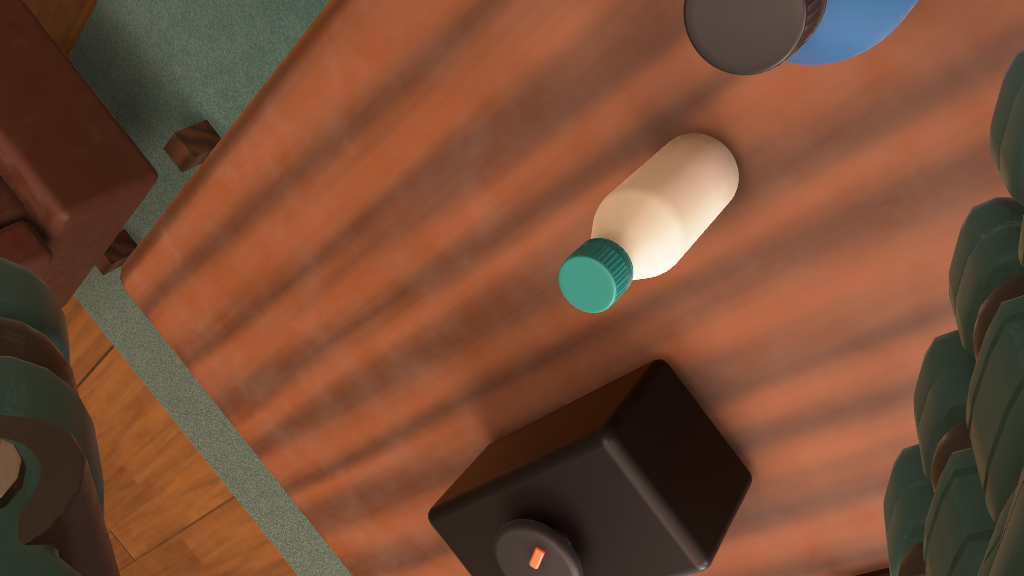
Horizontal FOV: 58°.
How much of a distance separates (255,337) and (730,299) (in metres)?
0.42

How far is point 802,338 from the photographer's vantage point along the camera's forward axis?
513mm

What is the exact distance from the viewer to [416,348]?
677mm

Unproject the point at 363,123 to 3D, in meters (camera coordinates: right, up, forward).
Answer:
(-0.098, 0.108, 0.606)

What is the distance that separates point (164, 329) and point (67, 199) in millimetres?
872

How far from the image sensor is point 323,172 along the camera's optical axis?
0.65 m

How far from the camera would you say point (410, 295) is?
0.66 meters

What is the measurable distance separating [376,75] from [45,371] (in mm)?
467

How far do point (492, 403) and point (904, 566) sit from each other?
1.632ft

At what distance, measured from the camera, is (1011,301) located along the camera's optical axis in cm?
13.3

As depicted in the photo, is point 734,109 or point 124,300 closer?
point 734,109

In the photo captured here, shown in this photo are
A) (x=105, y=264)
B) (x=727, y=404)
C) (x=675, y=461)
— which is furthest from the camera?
(x=105, y=264)

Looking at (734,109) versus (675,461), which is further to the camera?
(675,461)

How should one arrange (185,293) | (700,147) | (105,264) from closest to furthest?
1. (700,147)
2. (185,293)
3. (105,264)

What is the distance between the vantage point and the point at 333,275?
27.07 inches

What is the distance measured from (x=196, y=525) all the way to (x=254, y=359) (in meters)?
2.13

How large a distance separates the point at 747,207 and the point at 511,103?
0.15 metres

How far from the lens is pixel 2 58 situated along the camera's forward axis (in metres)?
1.60

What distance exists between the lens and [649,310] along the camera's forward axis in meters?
0.56

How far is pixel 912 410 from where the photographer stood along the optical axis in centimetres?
49.9

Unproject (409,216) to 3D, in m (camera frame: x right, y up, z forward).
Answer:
(-0.069, 0.048, 0.622)

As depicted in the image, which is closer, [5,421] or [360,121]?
[5,421]

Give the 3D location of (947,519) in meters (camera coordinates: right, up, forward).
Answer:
(0.067, -0.036, 0.142)
